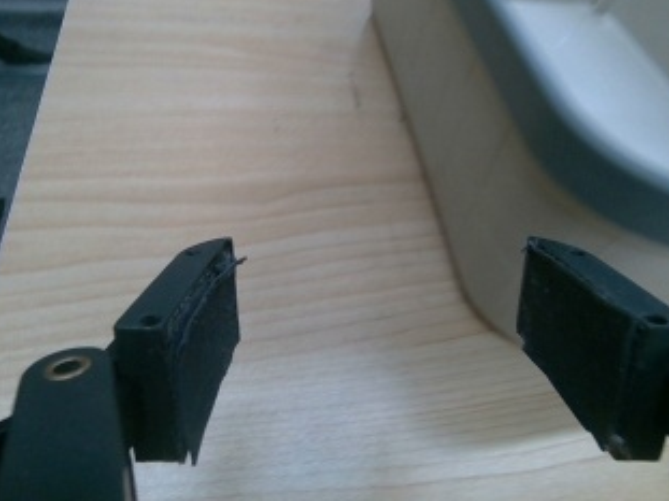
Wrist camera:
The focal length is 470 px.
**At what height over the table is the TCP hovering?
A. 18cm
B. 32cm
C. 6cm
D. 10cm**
C. 6cm

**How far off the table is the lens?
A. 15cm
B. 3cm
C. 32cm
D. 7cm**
A. 15cm

